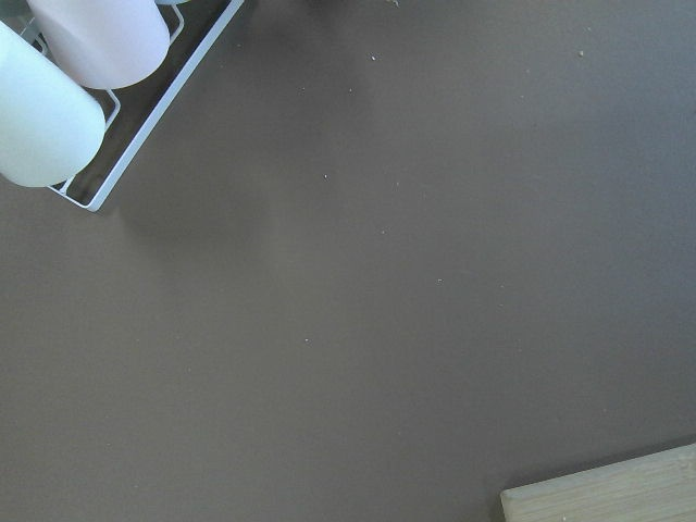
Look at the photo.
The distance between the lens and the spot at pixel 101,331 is 396 mm.
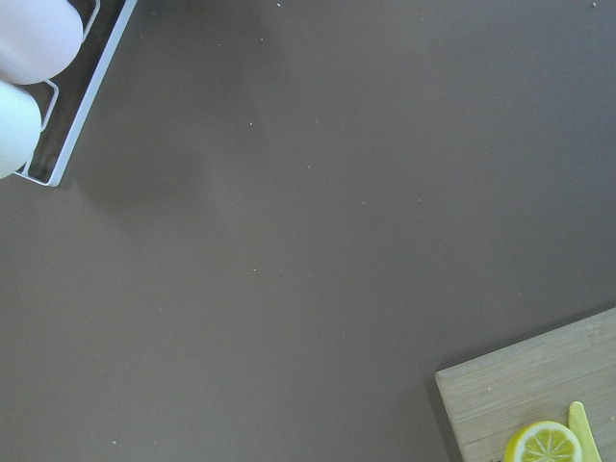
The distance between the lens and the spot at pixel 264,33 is 410 mm.
